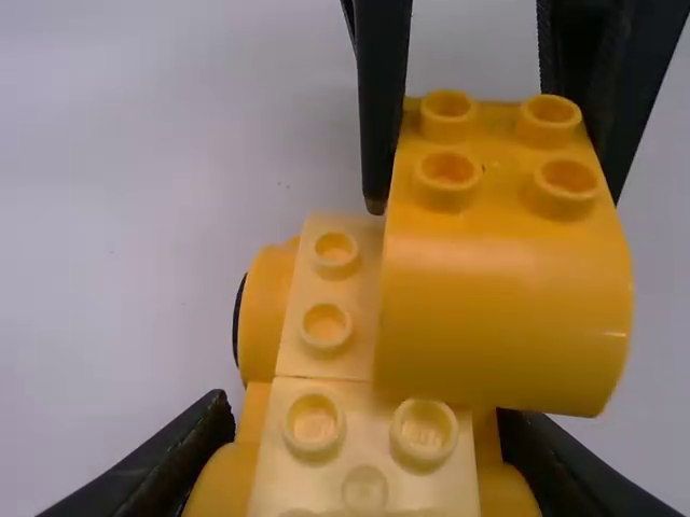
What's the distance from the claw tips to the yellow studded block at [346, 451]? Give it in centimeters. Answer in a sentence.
The gap between the jaw tips and the yellow studded block at [346, 451] is about 3.7 cm.
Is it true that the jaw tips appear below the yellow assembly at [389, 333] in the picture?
Yep.
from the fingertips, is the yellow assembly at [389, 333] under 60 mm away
yep
